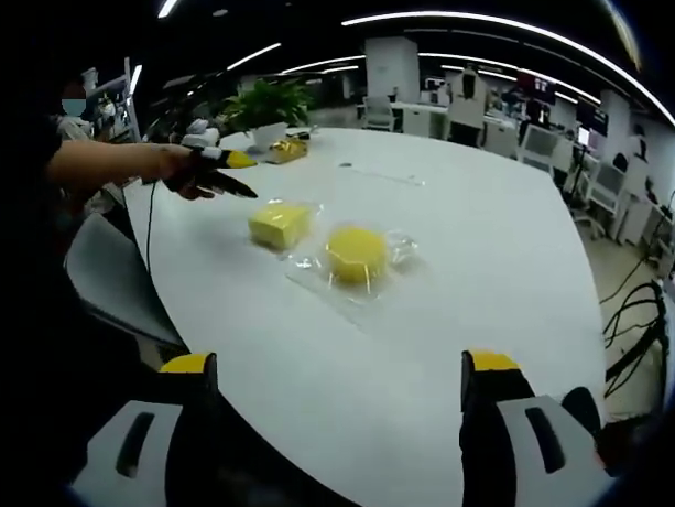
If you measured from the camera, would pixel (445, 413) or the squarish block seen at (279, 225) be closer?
Going with pixel (445, 413).

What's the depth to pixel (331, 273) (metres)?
Pixel (331, 273) sits about 0.328 metres away.

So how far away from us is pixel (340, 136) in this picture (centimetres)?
The depth is 109.0 centimetres.

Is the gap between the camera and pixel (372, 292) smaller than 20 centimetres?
Nope.

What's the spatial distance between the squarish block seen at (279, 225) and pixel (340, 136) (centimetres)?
92.3 centimetres or so.

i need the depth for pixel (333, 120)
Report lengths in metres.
Estimated at 4.874 metres.

